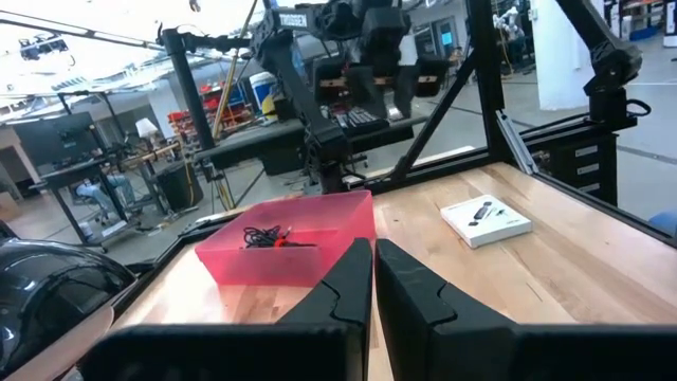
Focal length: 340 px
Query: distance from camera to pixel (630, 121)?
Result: 27.8 inches.
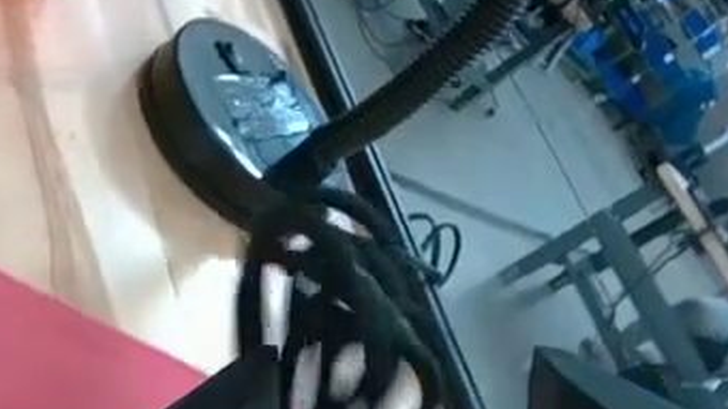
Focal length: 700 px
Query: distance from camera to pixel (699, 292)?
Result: 112.2 inches.
